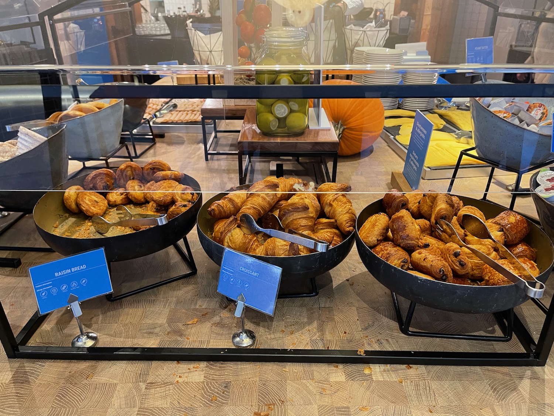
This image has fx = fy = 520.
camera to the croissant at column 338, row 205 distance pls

~44.4 in

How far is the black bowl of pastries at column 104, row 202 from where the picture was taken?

~46.2 in

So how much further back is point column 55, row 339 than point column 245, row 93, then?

~11.3 in

